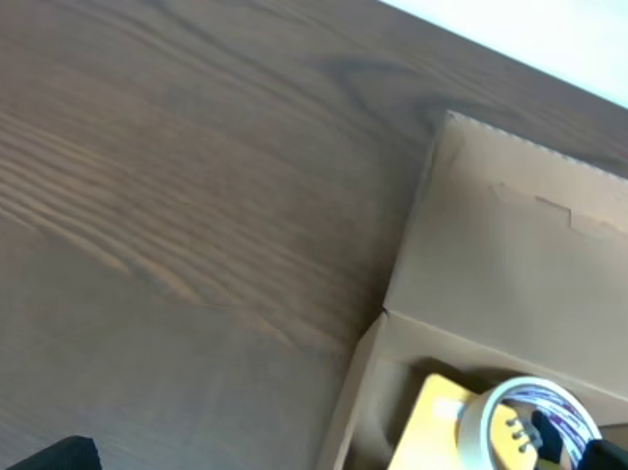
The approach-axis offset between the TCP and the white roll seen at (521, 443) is 0.147 m.
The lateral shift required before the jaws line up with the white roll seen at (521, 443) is 0.104 m to the right.
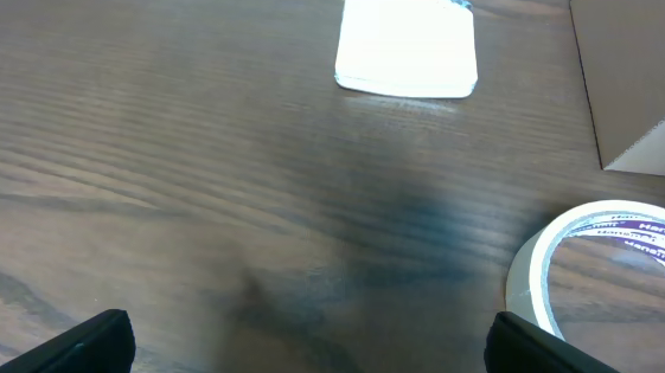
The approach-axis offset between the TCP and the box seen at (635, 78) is 0.115 m.
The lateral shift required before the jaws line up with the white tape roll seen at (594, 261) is 0.134 m to the right.
